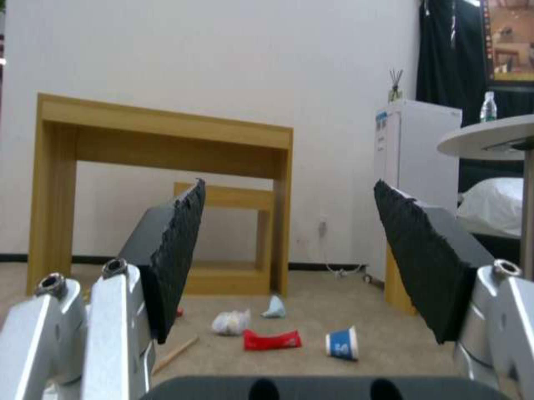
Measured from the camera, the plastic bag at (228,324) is 108.2 centimeters away.
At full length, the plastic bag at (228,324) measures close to 15.2 centimeters.
